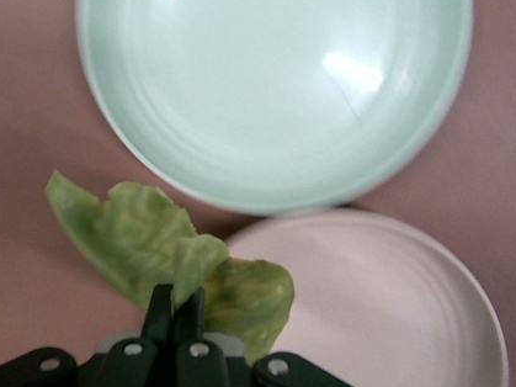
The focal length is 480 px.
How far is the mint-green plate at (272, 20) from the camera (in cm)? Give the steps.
True size ≈ 20.0 cm
Opposite edges: (76, 31), (471, 31)
Size in pixels = 471 - 76 = 395 px
Distance = focal length · true size / size in pixels = 480 · 20.0 / 395 = 24.3 cm
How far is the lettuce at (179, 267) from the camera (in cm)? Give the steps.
True size ≈ 10.7 cm
Opposite edges: (47, 184), (281, 332)
Size in pixels = √((281 - 47)² + (332 - 184)²) = 277 px
Distance = focal length · true size / size in pixels = 480 · 10.7 / 277 = 18.5 cm
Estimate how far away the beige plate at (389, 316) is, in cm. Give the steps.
True size ≈ 17.0 cm
Opposite edges: (239, 234), (508, 374)
Size in pixels = √((508 - 239)² + (374 - 234)²) = 303 px
Distance = focal length · true size / size in pixels = 480 · 17.0 / 303 = 26.9 cm
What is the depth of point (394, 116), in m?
0.257
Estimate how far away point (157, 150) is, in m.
0.261
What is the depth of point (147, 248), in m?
0.178
